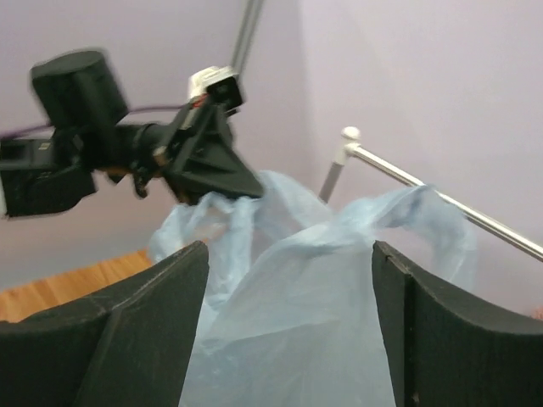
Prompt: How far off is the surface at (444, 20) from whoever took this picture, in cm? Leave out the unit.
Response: 65.3

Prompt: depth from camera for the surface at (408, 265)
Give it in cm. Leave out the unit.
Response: 10.9

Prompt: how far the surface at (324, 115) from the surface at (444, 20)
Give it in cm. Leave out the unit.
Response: 31.4

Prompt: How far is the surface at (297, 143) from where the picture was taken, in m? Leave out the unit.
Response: 0.916

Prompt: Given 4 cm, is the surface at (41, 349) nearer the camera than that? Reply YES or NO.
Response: NO

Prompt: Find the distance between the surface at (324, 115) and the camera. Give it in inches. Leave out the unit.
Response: 33.7

